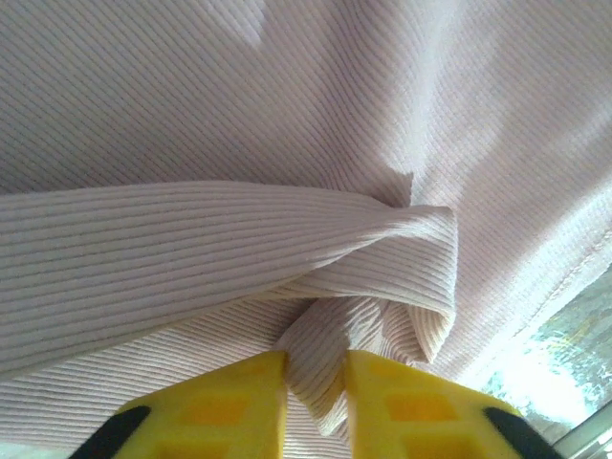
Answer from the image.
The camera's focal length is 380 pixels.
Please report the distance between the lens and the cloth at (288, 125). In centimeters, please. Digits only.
9.2
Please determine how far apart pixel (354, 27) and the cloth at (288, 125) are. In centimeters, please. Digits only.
2.8
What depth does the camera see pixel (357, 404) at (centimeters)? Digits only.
6.6
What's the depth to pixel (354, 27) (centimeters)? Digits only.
8.9
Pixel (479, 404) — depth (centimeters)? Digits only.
6.4
